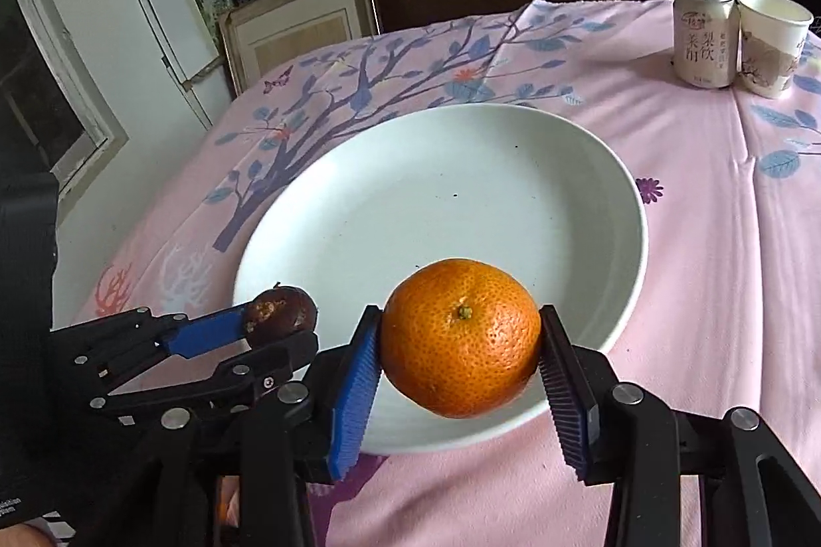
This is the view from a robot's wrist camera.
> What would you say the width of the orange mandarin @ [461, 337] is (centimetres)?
Around 4.1 cm across.
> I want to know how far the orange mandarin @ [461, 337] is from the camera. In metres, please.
Its depth is about 0.095 m.
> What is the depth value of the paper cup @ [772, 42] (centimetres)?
Estimated at 24.7 cm.
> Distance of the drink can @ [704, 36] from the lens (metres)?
About 0.283 m.
